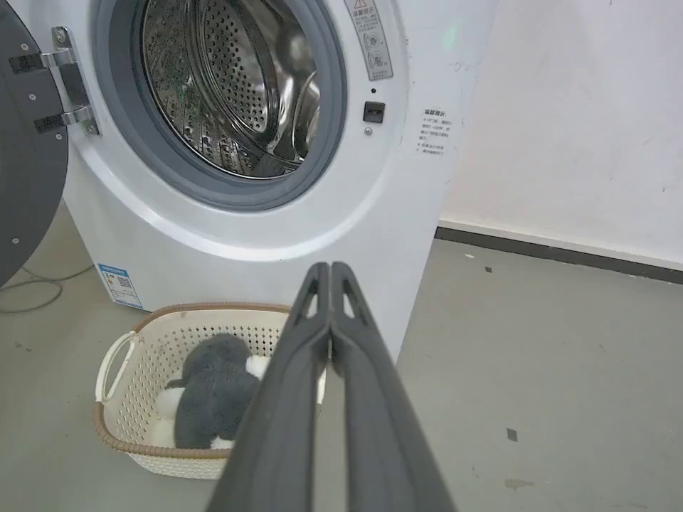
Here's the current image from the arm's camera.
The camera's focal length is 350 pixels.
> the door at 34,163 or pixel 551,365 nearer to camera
Going with the door at 34,163.
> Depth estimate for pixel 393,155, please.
Close to 40.8cm.
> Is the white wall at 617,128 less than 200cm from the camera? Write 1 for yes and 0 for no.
1
